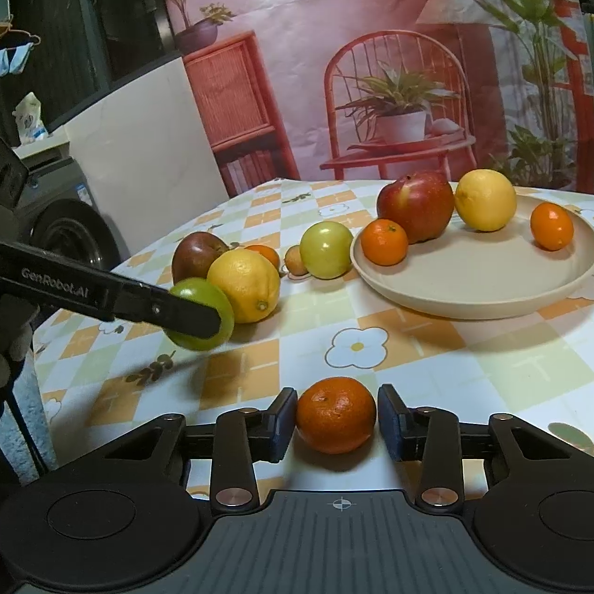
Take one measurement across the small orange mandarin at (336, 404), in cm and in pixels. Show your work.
Physical span ≈ 3.0 cm
Edge pixels: (336, 377), (336, 454)
Span in the image = 454 - 377 = 77 px
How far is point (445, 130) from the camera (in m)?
0.857
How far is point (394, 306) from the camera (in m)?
0.237
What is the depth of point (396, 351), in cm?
20.2
